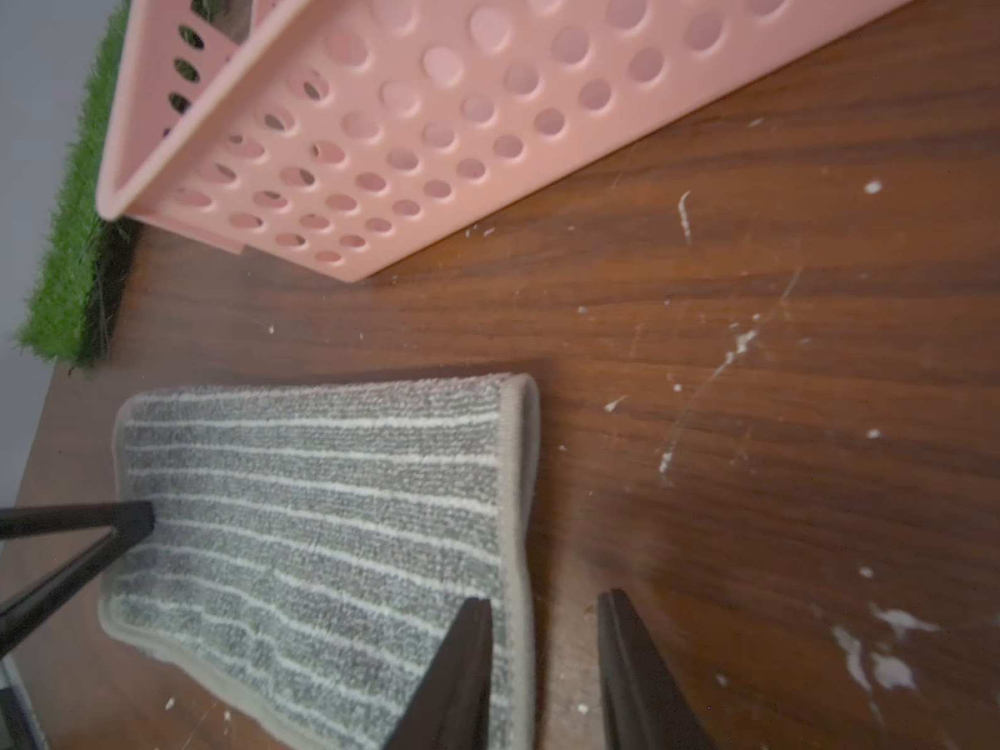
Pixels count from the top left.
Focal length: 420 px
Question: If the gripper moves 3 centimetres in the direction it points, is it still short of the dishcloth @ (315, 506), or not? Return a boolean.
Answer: True

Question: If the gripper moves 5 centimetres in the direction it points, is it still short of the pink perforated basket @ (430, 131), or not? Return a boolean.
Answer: True

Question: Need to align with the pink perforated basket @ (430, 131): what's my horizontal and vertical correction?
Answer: It needs 2.8 centimetres to the left and 9.3 centimetres up.

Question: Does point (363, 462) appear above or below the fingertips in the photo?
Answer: Point (363, 462) appears above the fingertips in the photo.

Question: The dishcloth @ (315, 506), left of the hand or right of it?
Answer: Left.

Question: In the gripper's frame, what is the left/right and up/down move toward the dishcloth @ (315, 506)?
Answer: In the tool frame, pointing the fingers straight at the dishcloth @ (315, 506) calls for a shift of 8.6 centimetres to the left and 3.3 centimetres down.

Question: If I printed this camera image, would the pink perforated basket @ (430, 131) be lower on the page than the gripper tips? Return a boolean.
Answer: False.

